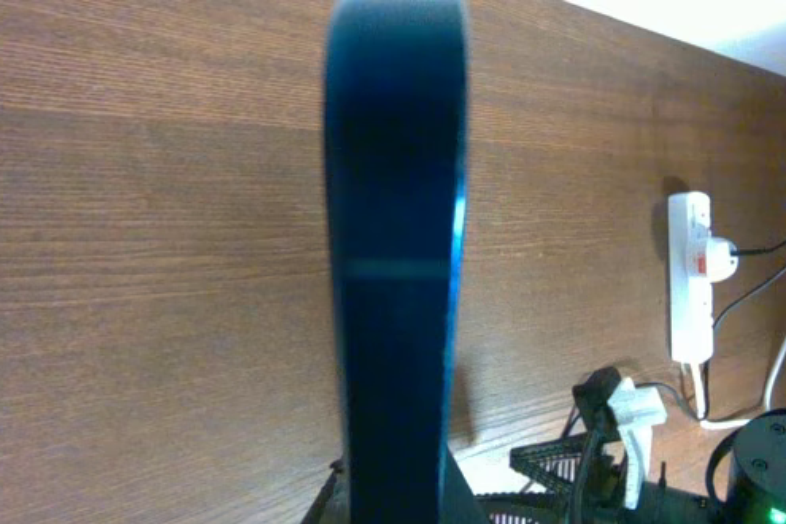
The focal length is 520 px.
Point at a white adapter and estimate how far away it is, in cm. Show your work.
Position in the image: (704, 262)
Endpoints: (703, 192), (703, 362)
Span in the image = 362 − 192 = 170 px
Actual span ≈ 20.8 cm
Distance from the camera = focal length × actual span / span in the image = 520 × 20.8 / 170 = 63.6 cm
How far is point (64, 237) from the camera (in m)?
0.278
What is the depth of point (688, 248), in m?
0.604
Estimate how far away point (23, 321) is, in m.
0.268
